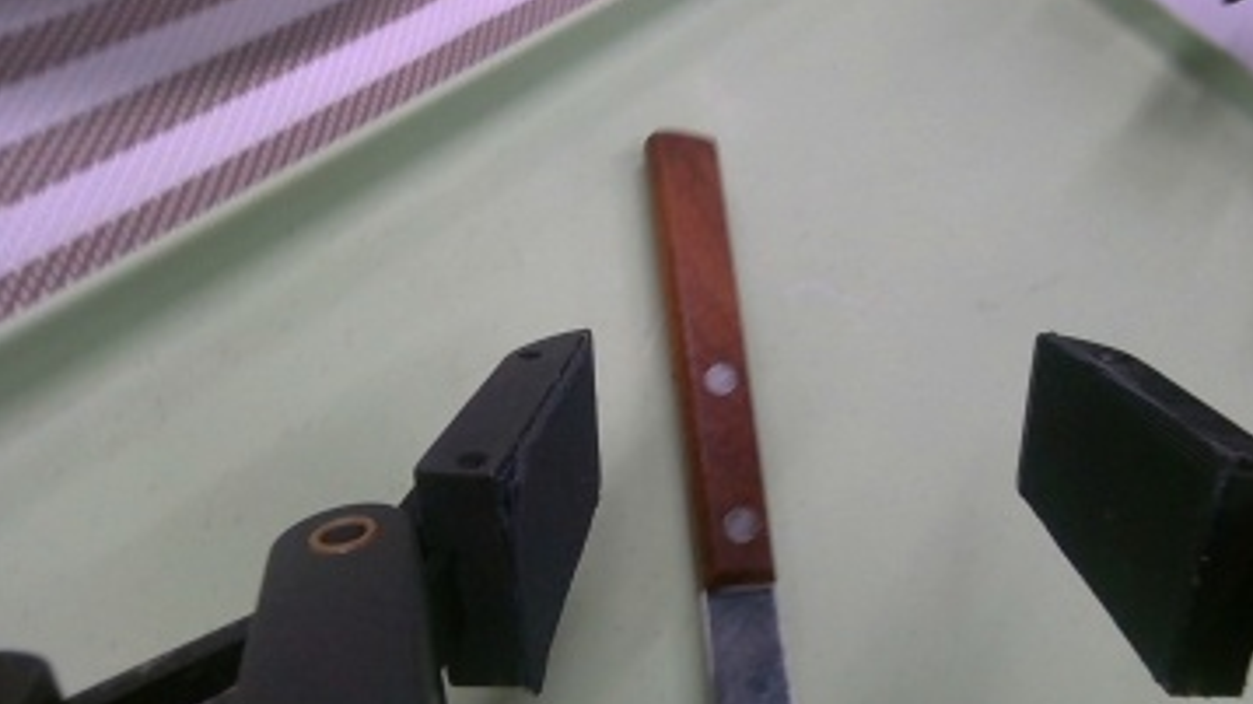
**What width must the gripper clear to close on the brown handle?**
0.013 m

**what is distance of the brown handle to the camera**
0.131 m

